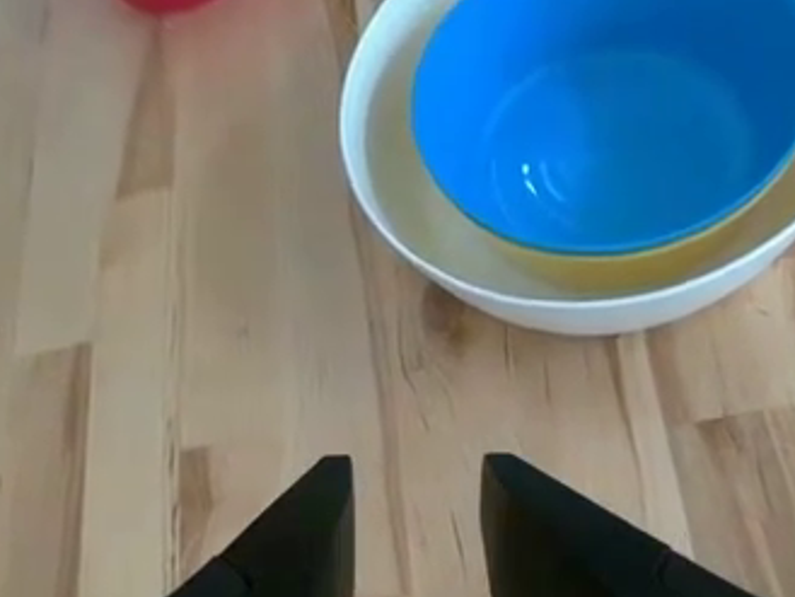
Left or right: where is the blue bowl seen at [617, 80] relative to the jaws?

Right

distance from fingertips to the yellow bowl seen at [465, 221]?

Approximately 5.9 in

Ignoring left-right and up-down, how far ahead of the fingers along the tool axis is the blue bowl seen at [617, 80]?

Approximately 7.8 in

